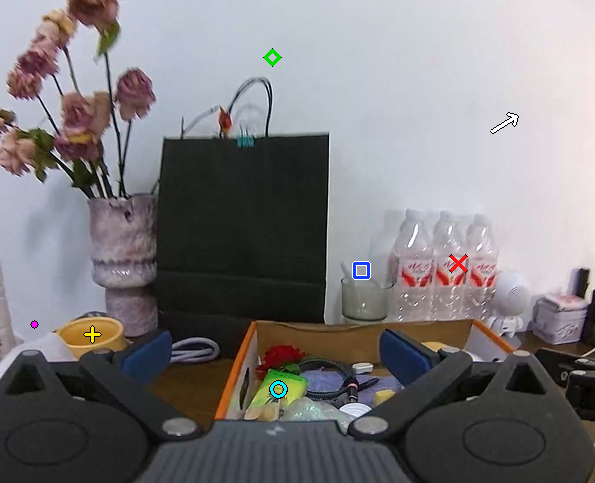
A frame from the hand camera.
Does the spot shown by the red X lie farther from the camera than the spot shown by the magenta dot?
No.
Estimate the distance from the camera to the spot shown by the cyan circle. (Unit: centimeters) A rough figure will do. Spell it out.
Thirty-four centimetres.
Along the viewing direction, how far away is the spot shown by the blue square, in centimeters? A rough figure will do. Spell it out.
Fifty-seven centimetres.
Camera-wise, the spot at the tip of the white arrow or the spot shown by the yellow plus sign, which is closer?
The spot shown by the yellow plus sign.
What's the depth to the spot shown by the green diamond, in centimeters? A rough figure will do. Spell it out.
Fifty-two centimetres.
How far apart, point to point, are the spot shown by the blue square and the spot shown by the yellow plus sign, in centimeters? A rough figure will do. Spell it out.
Forty-four centimetres.
